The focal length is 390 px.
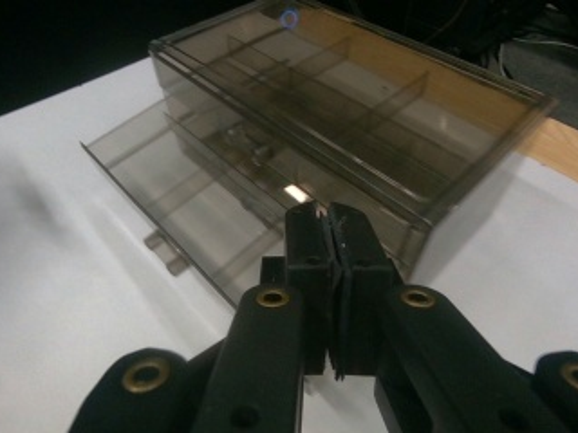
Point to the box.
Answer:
[371,100]

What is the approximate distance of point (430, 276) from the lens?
0.26m

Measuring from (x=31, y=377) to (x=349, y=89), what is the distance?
285 millimetres

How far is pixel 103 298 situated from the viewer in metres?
0.27

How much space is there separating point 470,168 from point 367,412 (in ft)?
0.47

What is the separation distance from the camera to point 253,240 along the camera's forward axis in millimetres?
293

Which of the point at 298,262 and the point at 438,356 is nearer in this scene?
the point at 438,356

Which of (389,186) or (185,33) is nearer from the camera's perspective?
(389,186)

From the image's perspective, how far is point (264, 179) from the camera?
253 millimetres

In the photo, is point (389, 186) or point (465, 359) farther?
point (389, 186)

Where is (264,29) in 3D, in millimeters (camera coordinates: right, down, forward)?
(-19, -148, 309)

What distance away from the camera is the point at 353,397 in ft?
0.74

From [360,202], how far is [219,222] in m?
0.14

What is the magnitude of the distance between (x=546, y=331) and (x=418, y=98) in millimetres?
175

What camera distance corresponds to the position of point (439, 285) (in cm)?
26.8

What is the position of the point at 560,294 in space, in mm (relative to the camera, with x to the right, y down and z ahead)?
(181, 52, 262)

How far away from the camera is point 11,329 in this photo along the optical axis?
0.25 metres

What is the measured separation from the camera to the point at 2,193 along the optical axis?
0.33 meters

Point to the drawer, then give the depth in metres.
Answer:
[172, 190], 0.328 metres
